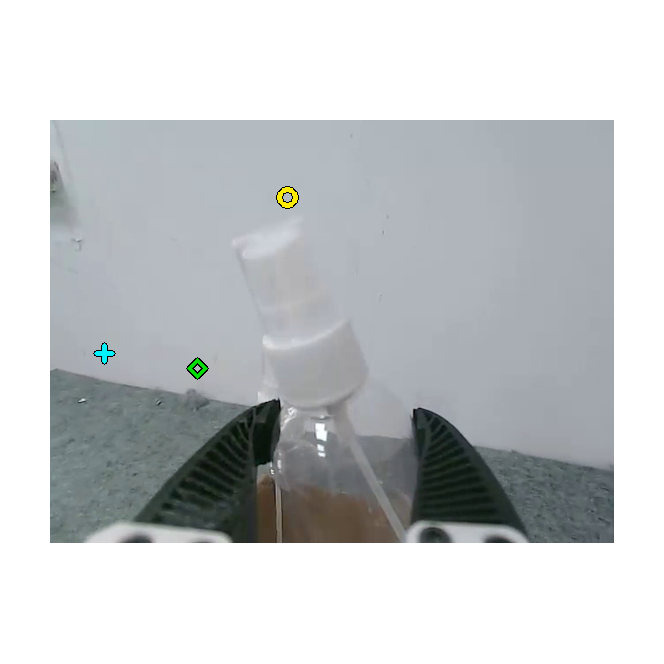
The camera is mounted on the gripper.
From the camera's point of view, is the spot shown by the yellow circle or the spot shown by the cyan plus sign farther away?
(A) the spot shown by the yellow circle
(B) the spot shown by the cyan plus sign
(B)
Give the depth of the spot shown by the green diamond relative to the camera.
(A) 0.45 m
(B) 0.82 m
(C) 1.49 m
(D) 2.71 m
(A)
